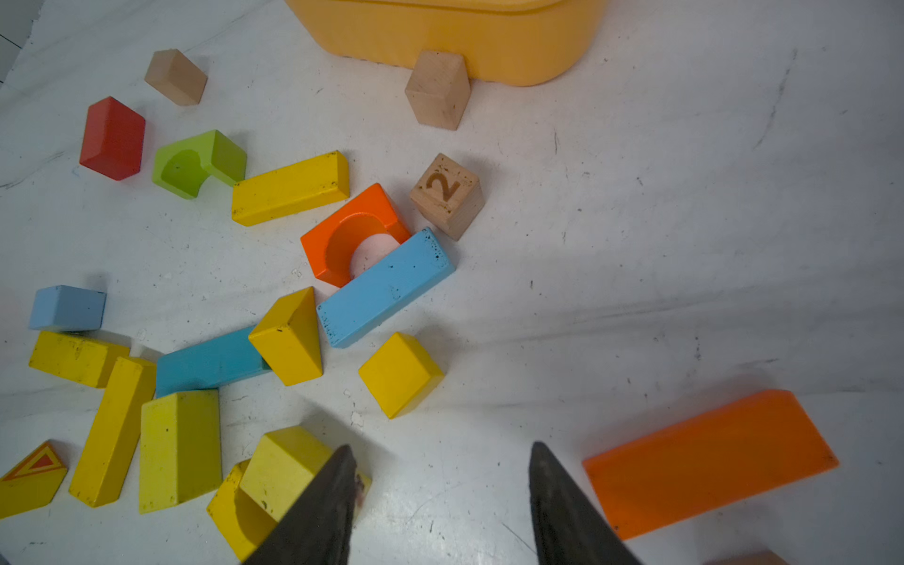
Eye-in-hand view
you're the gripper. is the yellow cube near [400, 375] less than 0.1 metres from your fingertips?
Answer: yes
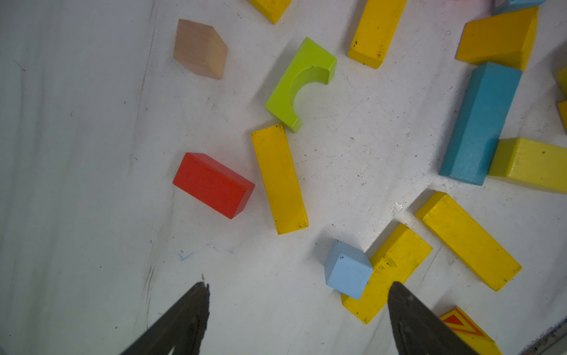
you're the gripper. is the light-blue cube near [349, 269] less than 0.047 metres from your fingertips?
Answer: no
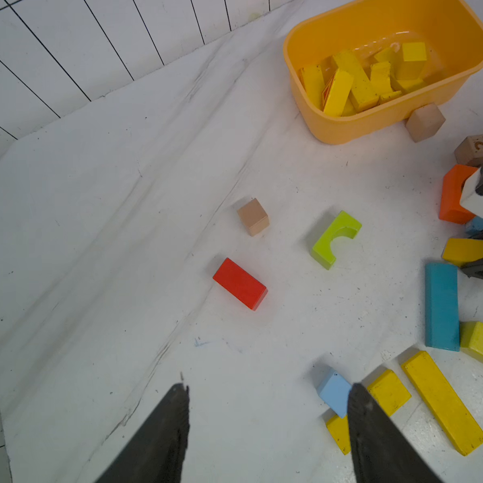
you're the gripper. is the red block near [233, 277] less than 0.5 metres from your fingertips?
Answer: yes
